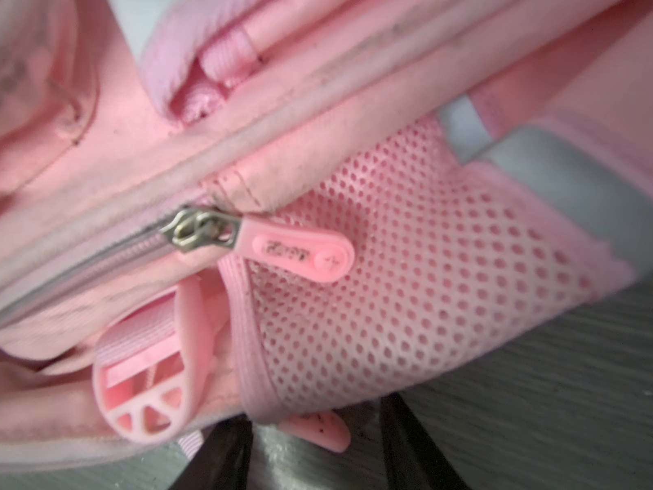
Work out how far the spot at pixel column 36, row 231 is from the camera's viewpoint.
65 mm.

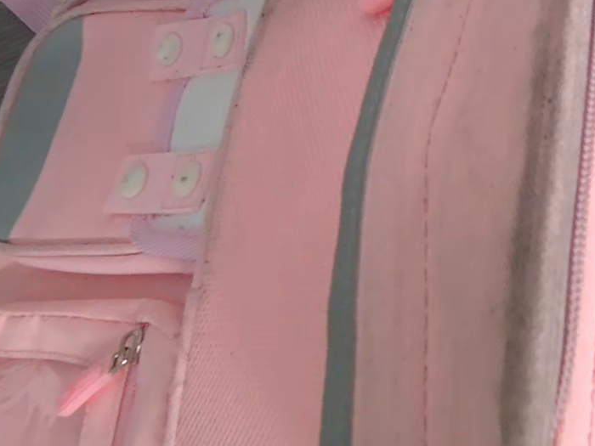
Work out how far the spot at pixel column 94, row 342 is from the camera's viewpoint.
291 mm.

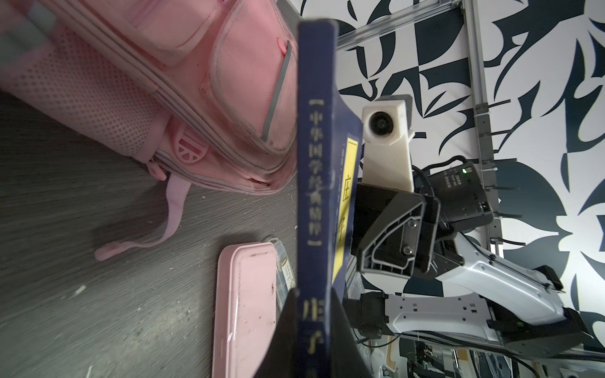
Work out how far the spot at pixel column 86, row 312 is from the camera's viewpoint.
155 mm.

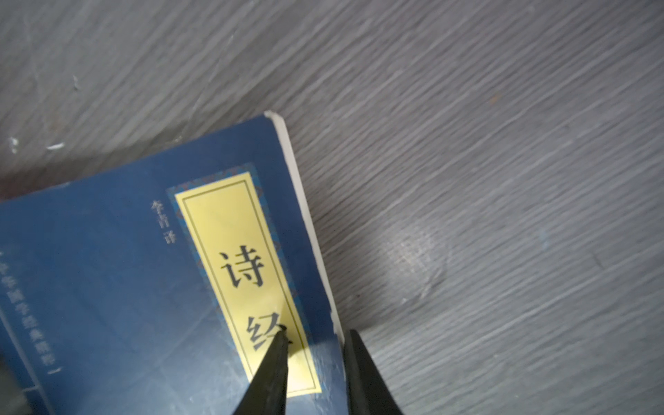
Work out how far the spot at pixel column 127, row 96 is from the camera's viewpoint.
87 mm.

